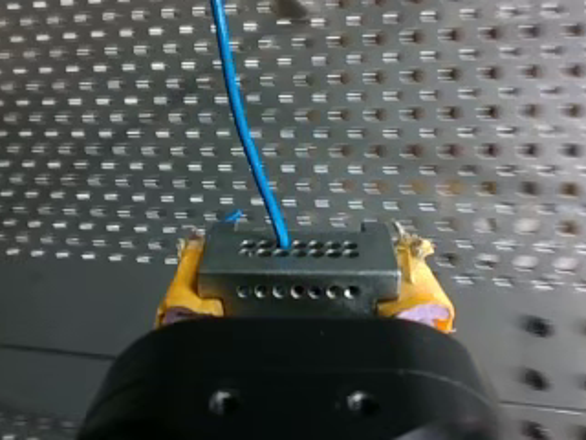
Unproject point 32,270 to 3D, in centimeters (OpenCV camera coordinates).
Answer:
(-19.1, 3.7, 40.8)

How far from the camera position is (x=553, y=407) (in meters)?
0.318

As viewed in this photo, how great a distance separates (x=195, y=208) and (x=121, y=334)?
4.30 inches

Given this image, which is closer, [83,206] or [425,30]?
[425,30]

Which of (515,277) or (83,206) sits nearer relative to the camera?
(515,277)

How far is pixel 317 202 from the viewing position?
13.53 inches

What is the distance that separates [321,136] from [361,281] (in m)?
0.231

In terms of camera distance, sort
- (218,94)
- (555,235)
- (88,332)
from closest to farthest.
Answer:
(555,235), (218,94), (88,332)

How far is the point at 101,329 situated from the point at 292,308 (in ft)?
1.031

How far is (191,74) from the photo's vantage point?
0.357 m

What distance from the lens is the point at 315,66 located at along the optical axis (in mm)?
334

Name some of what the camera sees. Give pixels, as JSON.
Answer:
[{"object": "grey connector", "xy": [295, 255]}]

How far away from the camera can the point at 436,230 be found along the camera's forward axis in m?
0.326

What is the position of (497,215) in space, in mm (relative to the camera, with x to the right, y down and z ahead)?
(117, -3, 315)

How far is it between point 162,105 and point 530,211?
0.776 feet

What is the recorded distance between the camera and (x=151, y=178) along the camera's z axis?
0.373 metres

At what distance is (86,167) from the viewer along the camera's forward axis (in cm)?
38.6

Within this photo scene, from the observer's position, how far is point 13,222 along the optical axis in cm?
40.8
